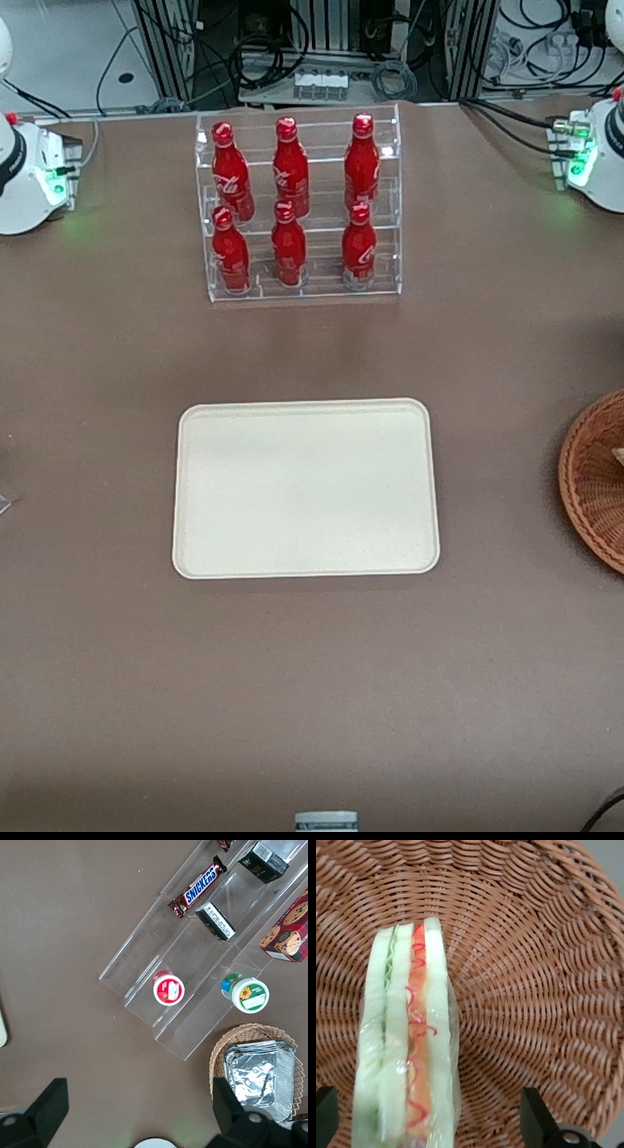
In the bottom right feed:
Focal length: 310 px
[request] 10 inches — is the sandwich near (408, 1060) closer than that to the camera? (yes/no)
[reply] yes
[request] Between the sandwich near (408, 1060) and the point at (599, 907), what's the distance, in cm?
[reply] ~14.4 centimetres
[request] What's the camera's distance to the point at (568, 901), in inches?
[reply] ~8.3 inches
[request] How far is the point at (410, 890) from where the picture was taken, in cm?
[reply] ~23.0 centimetres
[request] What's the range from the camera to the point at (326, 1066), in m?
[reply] ~0.251 metres
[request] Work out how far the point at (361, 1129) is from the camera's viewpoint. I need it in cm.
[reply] ~14.0 centimetres
